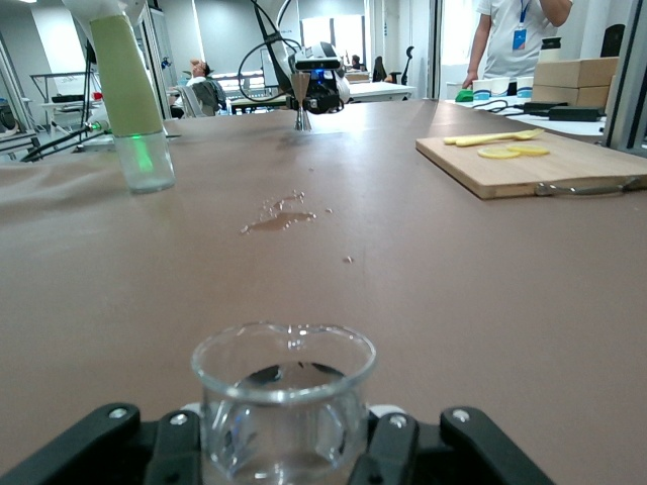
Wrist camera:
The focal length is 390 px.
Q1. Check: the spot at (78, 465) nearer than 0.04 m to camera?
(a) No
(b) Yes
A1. (a)

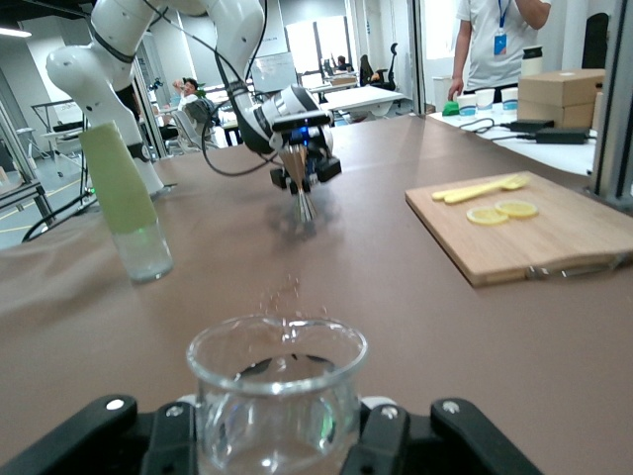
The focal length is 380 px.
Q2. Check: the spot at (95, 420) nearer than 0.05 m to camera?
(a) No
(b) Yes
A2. (a)

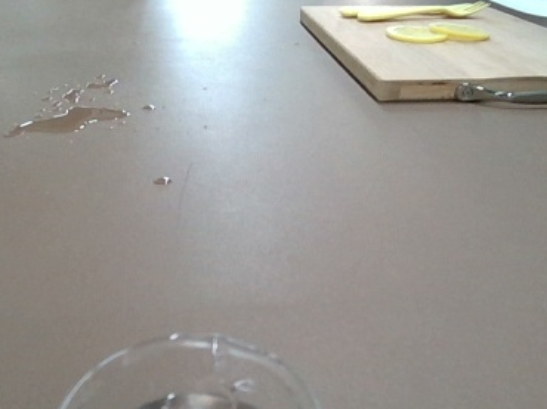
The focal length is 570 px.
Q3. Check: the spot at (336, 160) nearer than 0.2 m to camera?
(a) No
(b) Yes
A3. (a)

